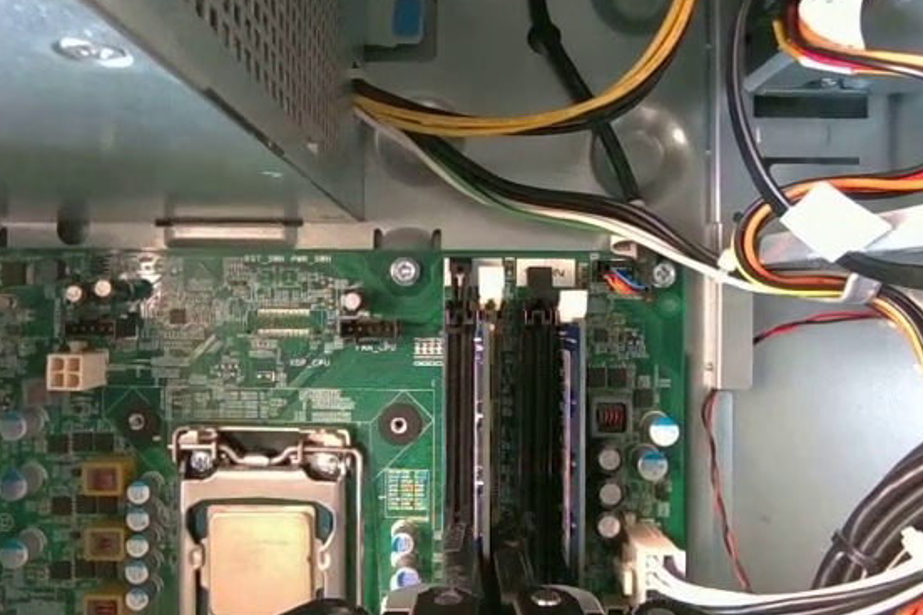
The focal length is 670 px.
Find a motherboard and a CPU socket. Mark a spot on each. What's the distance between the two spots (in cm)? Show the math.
Motherboard: pixel (171, 447), depth ≈ 18.5 cm
CPU socket: pixel (271, 543), depth ≈ 18.2 cm
Offset in the image plane ≈ 3.9 cm
Depth offset = 18.5 − 18.2 = 0.3 cm
Distance = √(offset in the image plane² + depth offset²) = √(3.9² + 0.3²) = 3.9 cm
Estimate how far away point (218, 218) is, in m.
0.19
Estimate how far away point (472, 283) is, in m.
0.17
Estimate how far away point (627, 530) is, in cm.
17.3
